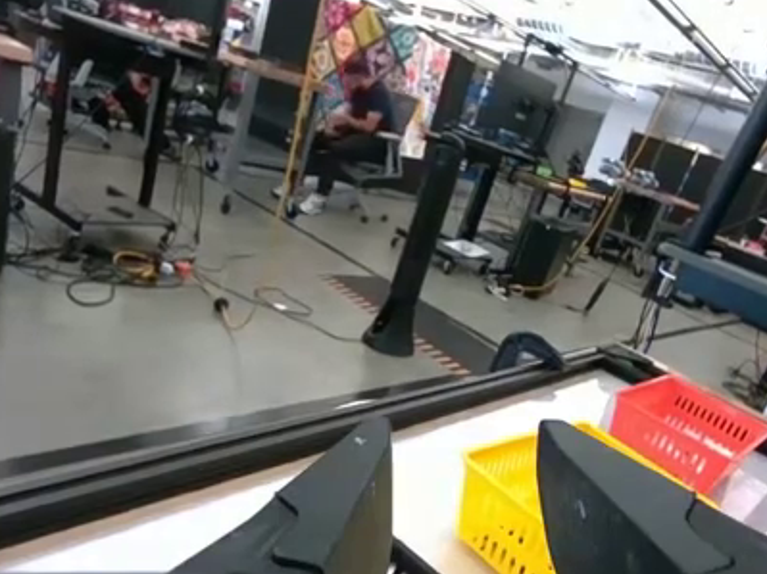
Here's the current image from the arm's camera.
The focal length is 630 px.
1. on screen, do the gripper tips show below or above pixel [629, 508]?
Above
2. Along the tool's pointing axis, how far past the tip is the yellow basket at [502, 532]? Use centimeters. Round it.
20 cm
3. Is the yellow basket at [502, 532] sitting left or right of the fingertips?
Right
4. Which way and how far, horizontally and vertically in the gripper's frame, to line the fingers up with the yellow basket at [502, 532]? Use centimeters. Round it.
4 cm to the right, 17 cm down
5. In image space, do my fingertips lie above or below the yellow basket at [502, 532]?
Above
